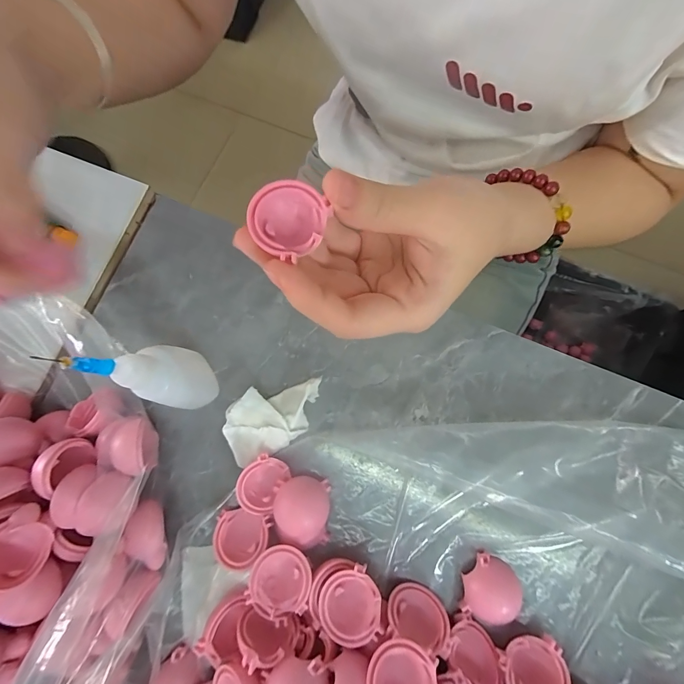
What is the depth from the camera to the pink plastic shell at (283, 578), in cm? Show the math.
Opposite edges: (276, 544), (276, 621)
Real size across the view: about 3.8 cm
Apparent size = 621 - 544 = 77 px
Focal length: about 340 px
Distance from the camera = focal length * real size / apparent size = 340 * 3.8 / 77 = 16.8 cm
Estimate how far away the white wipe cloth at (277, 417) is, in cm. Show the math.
Opposite edges: (222, 431), (321, 381)
Real size across the view: about 6.3 cm
Apparent size = sqrt((321 - 222)^2 + (431 - 381)^2) = 111 px
Distance from the camera = focal length * real size / apparent size = 340 * 6.3 / 111 = 19.3 cm
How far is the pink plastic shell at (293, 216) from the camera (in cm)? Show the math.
Opposite edges: (246, 215), (331, 215)
Real size across the view: about 3.3 cm
Apparent size = 331 - 246 = 85 px
Distance from the camera = focal length * real size / apparent size = 340 * 3.3 / 85 = 13.2 cm
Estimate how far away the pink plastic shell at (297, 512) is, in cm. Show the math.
Opposite edges: (302, 475), (302, 549)
Real size across the view: about 4.0 cm
Apparent size = 549 - 475 = 74 px
Distance from the camera = focal length * real size / apparent size = 340 * 4.0 / 74 = 18.4 cm
